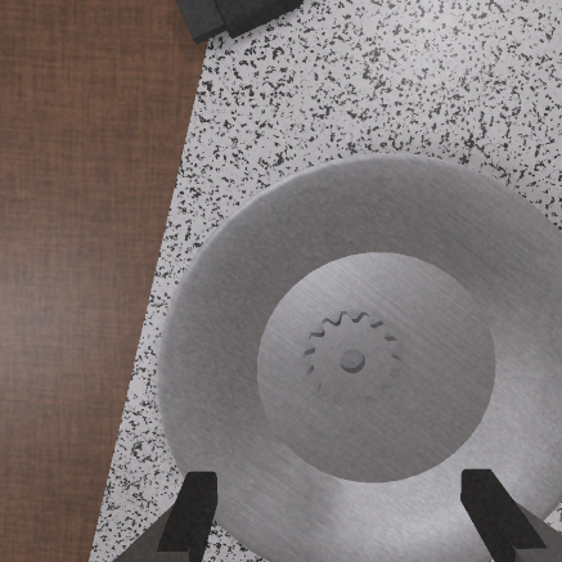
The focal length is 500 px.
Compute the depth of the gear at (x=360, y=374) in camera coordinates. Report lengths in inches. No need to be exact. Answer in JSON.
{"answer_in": 9}
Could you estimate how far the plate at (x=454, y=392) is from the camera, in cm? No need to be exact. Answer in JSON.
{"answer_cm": 24}
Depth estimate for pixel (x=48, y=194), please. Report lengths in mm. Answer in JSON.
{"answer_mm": 239}
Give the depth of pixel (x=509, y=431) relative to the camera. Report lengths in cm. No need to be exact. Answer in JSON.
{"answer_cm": 24}
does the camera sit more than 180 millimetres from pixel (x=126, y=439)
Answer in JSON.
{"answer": true}
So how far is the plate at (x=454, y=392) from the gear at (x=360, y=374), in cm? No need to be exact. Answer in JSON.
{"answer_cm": 5}
